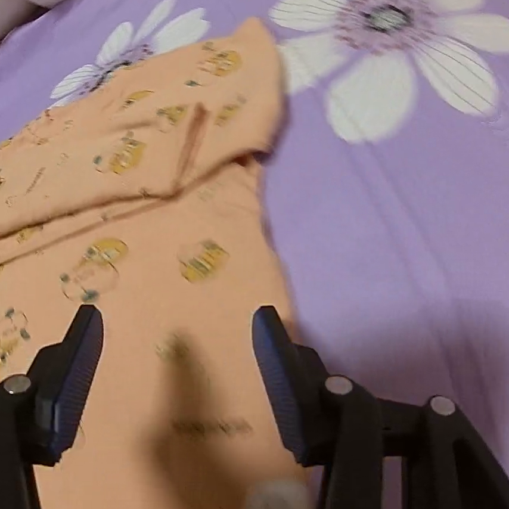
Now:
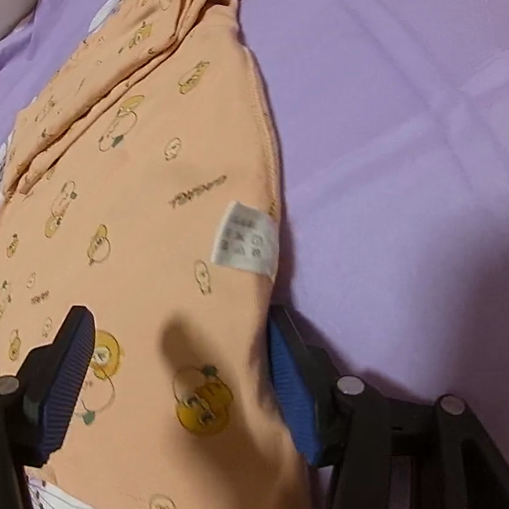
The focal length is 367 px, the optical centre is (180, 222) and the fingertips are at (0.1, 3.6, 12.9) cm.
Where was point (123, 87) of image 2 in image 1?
[97, 217]
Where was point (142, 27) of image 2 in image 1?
[130, 142]
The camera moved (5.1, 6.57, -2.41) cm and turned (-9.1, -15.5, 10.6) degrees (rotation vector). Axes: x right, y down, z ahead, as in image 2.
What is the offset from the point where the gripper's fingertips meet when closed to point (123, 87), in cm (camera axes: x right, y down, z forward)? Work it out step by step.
Same point in image 1: (97, 217)
Lens distortion: too large to triangulate
Depth by eye ~ 26.3 cm
Right of the camera ~ -4.3 cm
Down from the camera ~ -10.2 cm
Offset = (right, down, depth) - fingertips = (-4.3, -10.2, 26.3) - (0.1, 3.6, 12.9) = (-4.4, -13.8, 13.4) cm
If I closed now, would that point be between the fingertips? no
